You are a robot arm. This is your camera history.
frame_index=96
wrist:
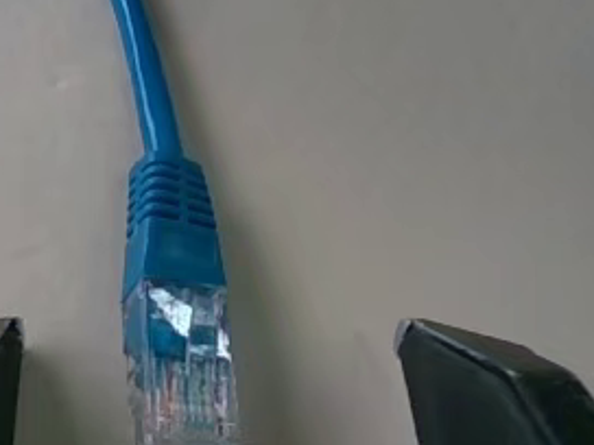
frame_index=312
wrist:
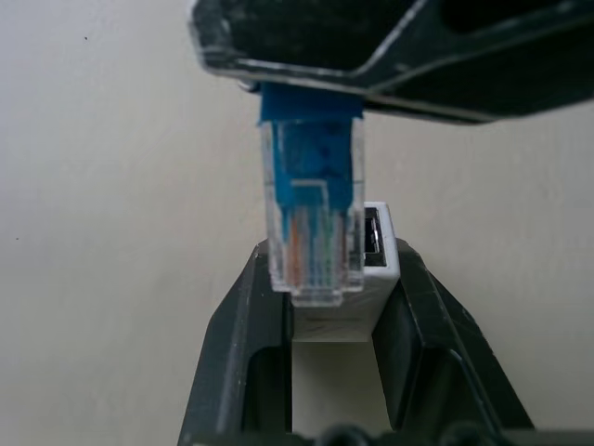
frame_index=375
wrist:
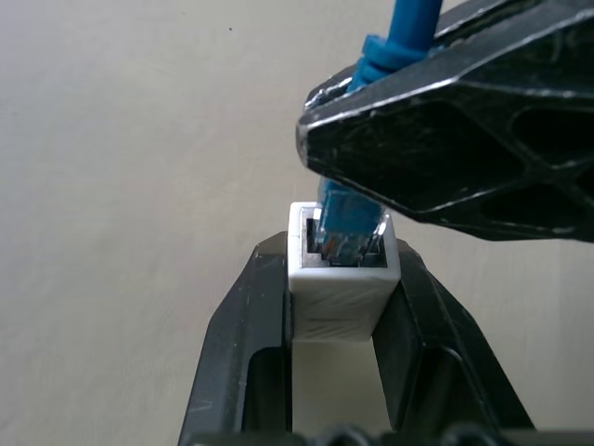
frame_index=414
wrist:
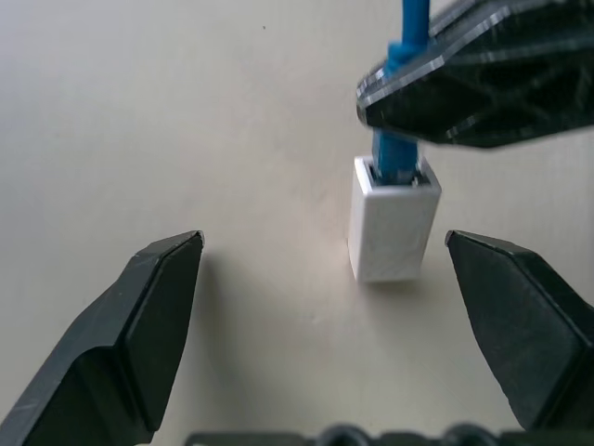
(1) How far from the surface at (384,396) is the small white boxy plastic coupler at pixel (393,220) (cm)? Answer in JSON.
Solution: {"answer_cm": 4.5}
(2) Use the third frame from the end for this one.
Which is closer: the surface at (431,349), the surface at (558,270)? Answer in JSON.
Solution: {"answer": "surface at (431,349)"}
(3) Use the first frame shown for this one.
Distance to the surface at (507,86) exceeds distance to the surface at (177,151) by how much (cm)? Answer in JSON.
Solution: {"answer_cm": 3.1}
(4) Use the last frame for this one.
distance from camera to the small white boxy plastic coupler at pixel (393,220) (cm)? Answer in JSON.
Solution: {"answer_cm": 9.0}
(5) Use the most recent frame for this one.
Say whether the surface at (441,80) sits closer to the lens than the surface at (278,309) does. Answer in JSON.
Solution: {"answer": true}
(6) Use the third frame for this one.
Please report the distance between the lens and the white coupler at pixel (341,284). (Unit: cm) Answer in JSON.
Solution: {"answer_cm": 6.9}
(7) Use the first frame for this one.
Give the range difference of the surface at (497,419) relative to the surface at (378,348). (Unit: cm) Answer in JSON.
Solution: {"answer_cm": -3.0}
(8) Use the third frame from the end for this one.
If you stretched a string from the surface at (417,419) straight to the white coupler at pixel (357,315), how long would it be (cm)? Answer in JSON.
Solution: {"answer_cm": 2.2}
